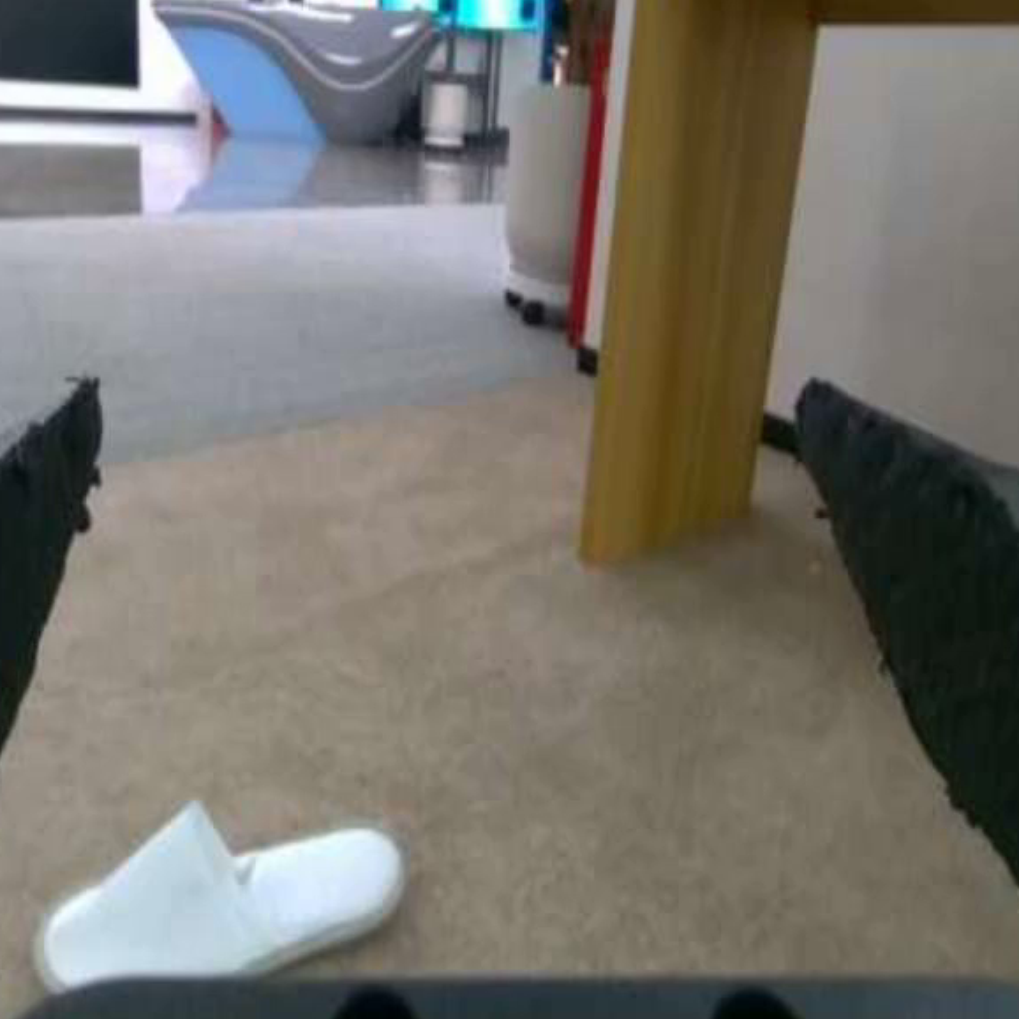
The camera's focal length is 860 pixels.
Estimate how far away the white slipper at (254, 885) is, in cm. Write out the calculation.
True size: about 25.3 cm
Edges: (57, 903), (404, 872)
Apparent size = sqrt((404 - 57)^2 + (903 - 872)^2) = 348 px
Distance = focal length * true size / apparent size = 860 * 25.3 / 348 = 62.5 cm
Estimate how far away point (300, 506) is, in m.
1.253
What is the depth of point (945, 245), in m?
1.339
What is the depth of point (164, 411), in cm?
156.2
